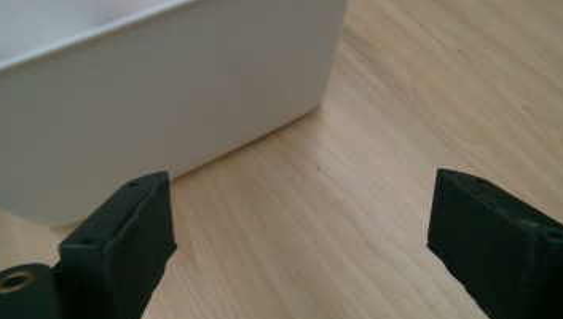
what depth is the point at column 51, row 39 at
In millimeters, please.
282 mm

How far back from the lens is the point at column 35, row 211, in millimeters?
187 mm

How far away from the viewer does the point at column 482, row 43 sit, in millimeters?
330 mm

Which is at less depth: the point at column 257, row 157 or the point at column 332, row 286?
the point at column 332, row 286

What's the depth to the point at column 220, row 271, in millimeters?
230 mm

Tell me the distance from the camera to the point at column 136, row 93. In millimeters, please.
156 mm

